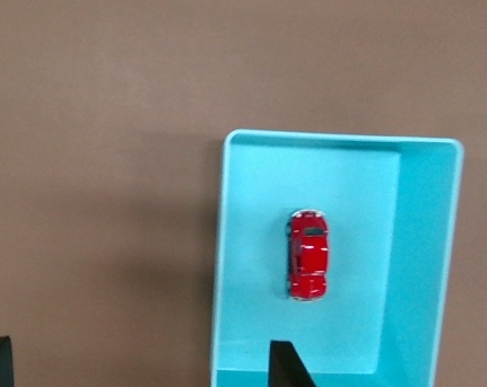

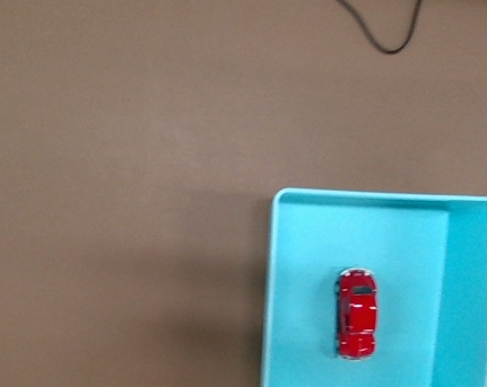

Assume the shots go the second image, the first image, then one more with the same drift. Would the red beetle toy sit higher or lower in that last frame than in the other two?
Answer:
higher
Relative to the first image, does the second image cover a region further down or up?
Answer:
up
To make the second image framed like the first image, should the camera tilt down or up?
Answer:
down
